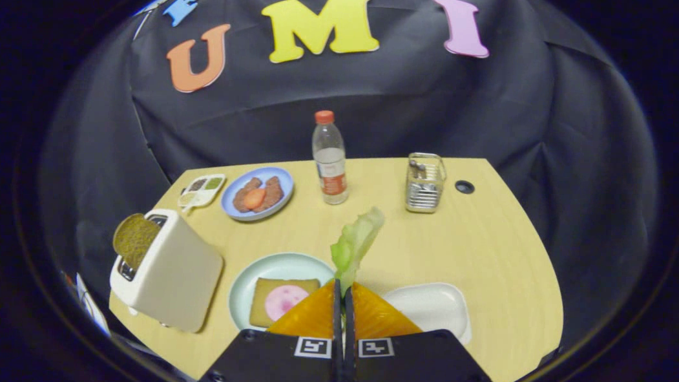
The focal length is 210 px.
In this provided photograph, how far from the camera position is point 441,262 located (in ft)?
1.047

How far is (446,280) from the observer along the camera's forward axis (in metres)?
0.286

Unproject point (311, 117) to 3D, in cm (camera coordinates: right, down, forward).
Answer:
(-9.7, -28.9, 66.9)

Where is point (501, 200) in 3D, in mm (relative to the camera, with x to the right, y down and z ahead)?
(414, 28, 412)

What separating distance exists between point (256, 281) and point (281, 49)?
2.421 feet

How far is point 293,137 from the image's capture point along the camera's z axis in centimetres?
72.1

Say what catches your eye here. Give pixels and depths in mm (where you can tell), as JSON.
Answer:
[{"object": "pale plate", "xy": [251, 280], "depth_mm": 312}, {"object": "leafy greens", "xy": [355, 243]}, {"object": "counter", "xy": [484, 247], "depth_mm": 323}]

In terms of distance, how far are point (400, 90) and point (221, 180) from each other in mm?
666

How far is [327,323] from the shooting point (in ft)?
0.271

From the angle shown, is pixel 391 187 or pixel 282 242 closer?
pixel 282 242

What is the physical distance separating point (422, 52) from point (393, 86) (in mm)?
174

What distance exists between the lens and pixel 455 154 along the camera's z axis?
722mm

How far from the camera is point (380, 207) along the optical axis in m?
0.459

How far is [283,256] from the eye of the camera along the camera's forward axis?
1.118 feet

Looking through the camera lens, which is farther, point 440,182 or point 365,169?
point 365,169

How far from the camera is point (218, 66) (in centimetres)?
51.5

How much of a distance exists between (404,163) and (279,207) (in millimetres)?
380

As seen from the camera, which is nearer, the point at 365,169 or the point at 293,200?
the point at 293,200
